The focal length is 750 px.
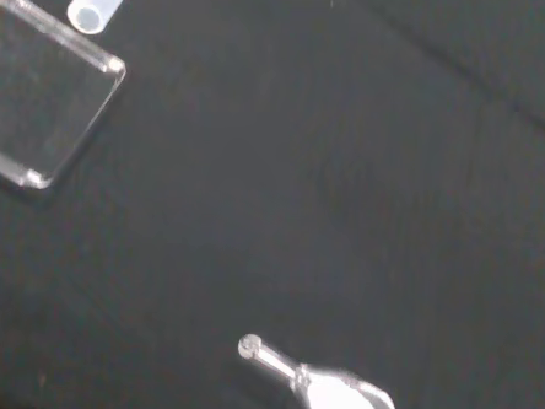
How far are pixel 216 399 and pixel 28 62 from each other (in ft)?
0.700

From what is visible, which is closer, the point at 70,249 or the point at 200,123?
the point at 70,249

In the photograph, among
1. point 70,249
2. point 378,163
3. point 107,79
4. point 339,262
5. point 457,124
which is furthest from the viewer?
point 457,124

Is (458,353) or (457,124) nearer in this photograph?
(458,353)

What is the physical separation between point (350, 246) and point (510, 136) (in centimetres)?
19.5

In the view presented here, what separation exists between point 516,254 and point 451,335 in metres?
0.096

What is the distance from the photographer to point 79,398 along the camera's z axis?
0.380m

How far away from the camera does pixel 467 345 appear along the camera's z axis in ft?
1.663

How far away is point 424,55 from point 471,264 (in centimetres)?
16.8

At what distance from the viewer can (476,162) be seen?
22.41 inches

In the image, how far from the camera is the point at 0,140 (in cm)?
40.0

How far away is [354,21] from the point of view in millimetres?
555

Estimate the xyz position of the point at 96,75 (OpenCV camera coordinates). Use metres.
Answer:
(-0.102, -0.075, 0.438)

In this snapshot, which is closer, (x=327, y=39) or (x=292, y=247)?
(x=292, y=247)

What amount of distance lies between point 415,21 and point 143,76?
0.244 metres

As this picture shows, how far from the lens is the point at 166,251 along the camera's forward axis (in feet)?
1.397

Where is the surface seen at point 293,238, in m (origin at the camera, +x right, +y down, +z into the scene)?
(0.013, 0.022, 0.468)

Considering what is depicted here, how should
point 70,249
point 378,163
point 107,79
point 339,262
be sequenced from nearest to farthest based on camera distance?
point 70,249, point 107,79, point 339,262, point 378,163

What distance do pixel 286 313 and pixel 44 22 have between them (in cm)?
22.0

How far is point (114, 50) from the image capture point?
17.72 inches

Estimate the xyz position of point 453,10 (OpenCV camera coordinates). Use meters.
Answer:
(0.150, -0.161, 0.615)

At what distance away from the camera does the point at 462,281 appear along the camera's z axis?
52.3 centimetres

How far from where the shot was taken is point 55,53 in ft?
1.413
